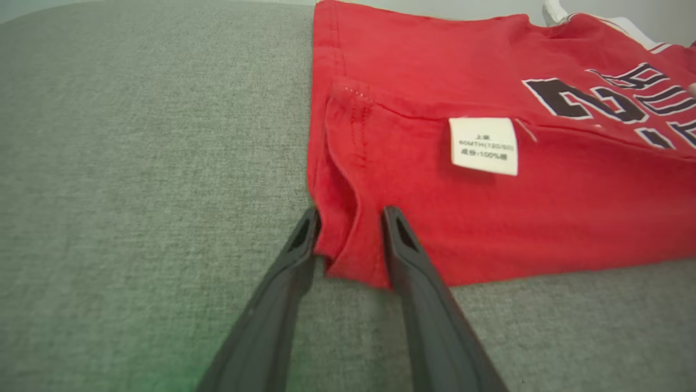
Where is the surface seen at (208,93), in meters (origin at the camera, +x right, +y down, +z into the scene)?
(-0.070, -0.048, 0.133)

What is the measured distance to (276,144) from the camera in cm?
11.6

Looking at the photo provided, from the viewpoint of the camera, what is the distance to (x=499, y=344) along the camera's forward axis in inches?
3.16

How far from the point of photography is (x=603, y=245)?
103 millimetres

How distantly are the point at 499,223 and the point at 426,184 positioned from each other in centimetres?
3.2

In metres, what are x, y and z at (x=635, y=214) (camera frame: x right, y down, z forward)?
(0.130, 0.012, 0.112)

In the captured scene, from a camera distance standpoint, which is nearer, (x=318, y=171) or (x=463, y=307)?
(x=463, y=307)

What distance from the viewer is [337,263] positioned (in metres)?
0.087

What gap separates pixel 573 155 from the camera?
0.122m

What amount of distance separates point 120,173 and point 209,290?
0.063 meters

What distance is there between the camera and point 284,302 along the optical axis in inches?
2.62

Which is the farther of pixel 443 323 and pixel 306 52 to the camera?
pixel 306 52

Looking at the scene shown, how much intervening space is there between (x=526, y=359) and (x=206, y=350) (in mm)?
95

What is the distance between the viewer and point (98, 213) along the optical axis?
0.091 metres

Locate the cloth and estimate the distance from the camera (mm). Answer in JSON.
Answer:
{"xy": [489, 217], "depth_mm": 104}

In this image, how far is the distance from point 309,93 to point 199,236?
0.292ft

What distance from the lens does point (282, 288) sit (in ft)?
0.227
